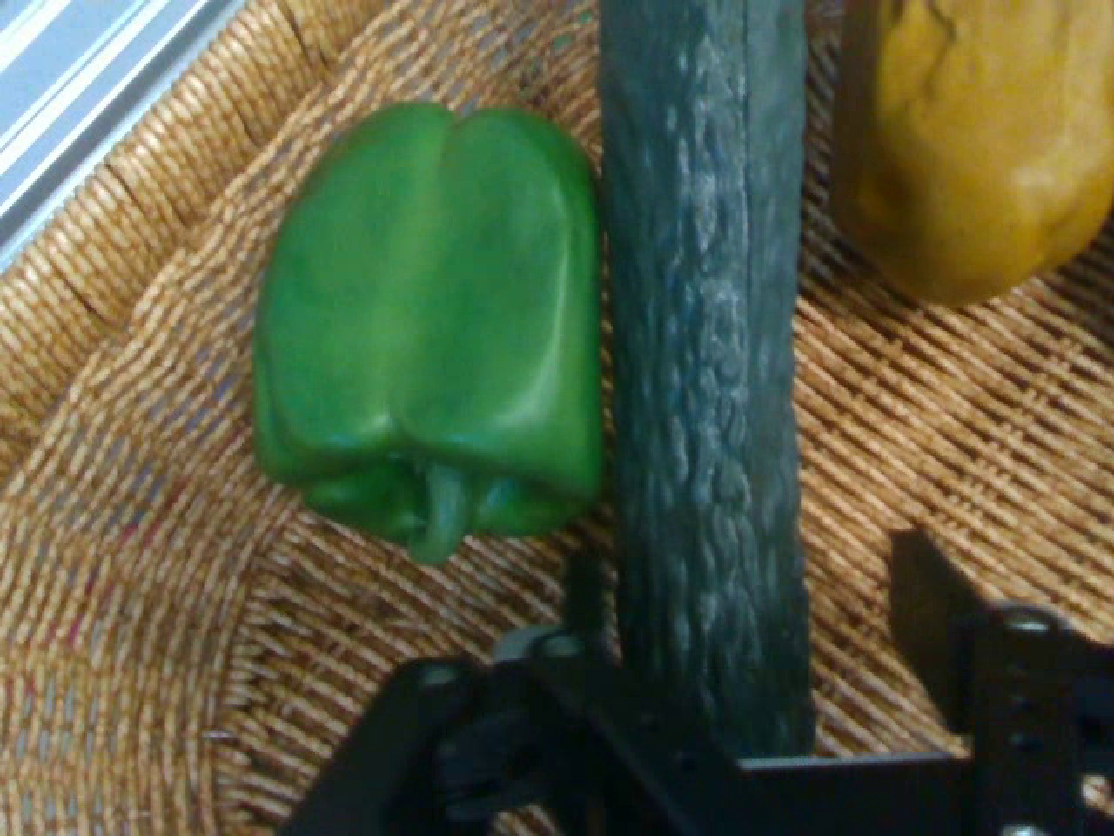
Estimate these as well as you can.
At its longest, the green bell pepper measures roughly 3.6 inches.
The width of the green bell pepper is 2.5 inches.
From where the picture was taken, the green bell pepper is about 7.4 inches away.
